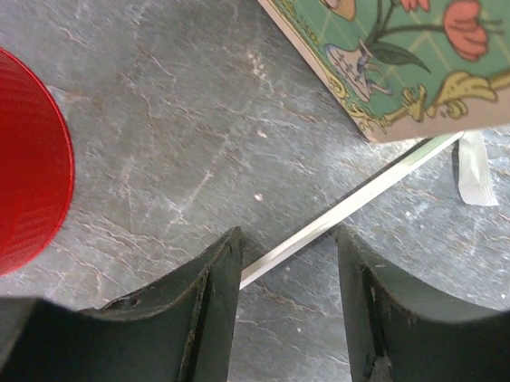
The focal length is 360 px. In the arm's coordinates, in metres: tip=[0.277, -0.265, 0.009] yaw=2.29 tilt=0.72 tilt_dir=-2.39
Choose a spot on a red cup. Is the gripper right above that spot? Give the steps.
Red cup: pixel (37, 158)
Going straight down, the gripper lands at: (291, 231)
Error right in the picture ≈ -0.090 m
Error up in the picture ≈ 0.034 m
Picture right, in the arm's axes = (cos(yaw), sin(yaw)) = (cos(2.29), sin(2.29)) = (-0.659, 0.752)
Picture up, in the arm's axes = (-sin(yaw), cos(yaw)) = (-0.752, -0.659)
Move = error right * picture right + error up * picture up = -0.090 * (-0.659, 0.752) + 0.034 * (-0.752, -0.659) = (0.034, -0.090) m
Goal = tip + move = (0.277, -0.265) + (0.034, -0.090) = (0.311, -0.355) m
Distance to move = sqrt(0.034^2 + (-0.090)^2) = 0.096 m
Lined up (within 0.02 m)? 0.096 >= 0.02, so no
